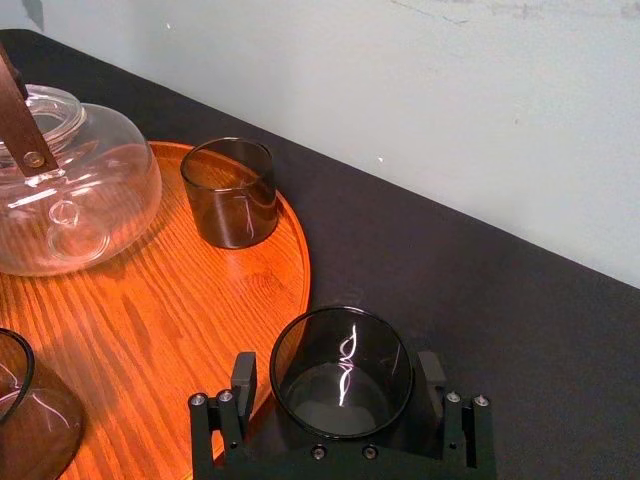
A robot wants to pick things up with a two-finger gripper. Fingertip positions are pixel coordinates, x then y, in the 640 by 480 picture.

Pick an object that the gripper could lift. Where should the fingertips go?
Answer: [[184, 223], [279, 173]]

